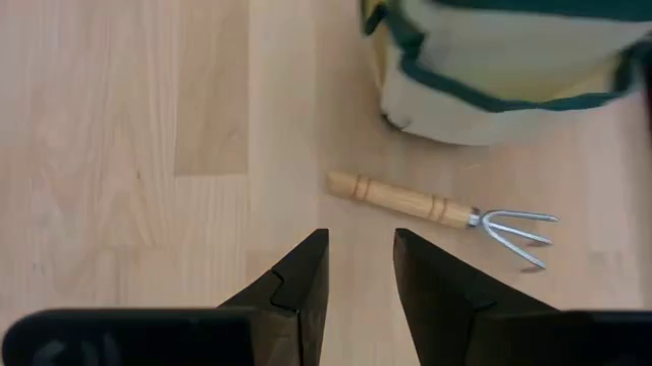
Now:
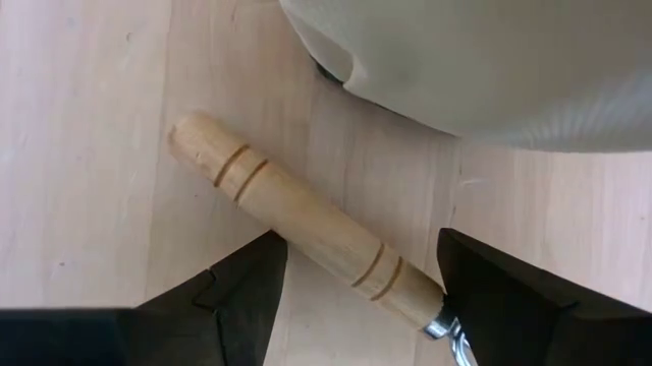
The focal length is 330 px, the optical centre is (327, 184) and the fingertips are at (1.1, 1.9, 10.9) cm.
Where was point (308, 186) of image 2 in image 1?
[391, 186]
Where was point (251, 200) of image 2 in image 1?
[369, 197]
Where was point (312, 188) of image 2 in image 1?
[393, 186]
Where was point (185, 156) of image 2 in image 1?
[336, 185]
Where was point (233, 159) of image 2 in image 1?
[358, 181]
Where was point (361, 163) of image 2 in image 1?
[414, 167]
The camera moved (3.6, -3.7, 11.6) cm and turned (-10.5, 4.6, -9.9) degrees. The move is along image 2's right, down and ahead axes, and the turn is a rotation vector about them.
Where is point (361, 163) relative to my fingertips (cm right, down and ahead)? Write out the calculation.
Match in image 1: (414, 167)
Lens distortion: small
Without the rotation = (414, 167) rotated by (10.5, -4.6, 9.9) degrees = (395, 119)
Parallax in y = 119 - 163 = -44 px
Pixels from centre = 119 - 184 = -65 px
Depth = (focal length * move down - pixels from centre * move ahead) / parallax = (330 * (-3.7) - (-65) * 11.6) / (-44) = (-1221 - (-754)) / (-44) = -467 / (-44) = 10.6 cm
Right of the camera = (x - centre x) * depth / focal length = (361 - 327) * 10.6 / 330 = 1.1 cm
Down from the camera = (y - centre y) * depth / focal length = (163 - 184) * 10.6 / 330 = -0.7 cm
Offset = (right, down, depth) - fingertips = (1.1, -0.7, 10.6) - (1.1, 1.9, 10.9) = (0.0, -2.6, -0.3) cm
Between the fingers? no
